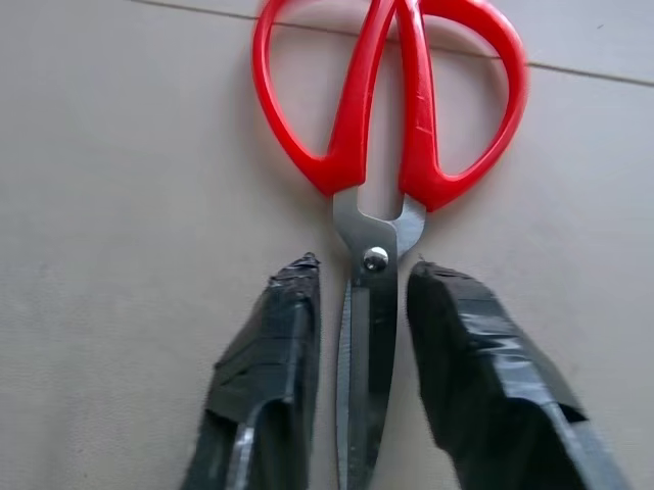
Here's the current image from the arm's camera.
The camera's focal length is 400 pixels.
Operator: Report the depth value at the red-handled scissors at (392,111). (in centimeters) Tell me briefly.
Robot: 13.4 centimeters or so.
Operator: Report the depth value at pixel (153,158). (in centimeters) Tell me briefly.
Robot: 12.8 centimeters or so.
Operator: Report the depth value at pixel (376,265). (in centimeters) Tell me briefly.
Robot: 10.3 centimeters or so.
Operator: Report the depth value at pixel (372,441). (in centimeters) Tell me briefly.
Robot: 9.4 centimeters or so.
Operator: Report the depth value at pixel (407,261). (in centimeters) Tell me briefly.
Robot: 11.1 centimeters or so.
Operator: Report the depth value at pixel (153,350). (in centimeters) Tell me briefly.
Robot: 10.7 centimeters or so.
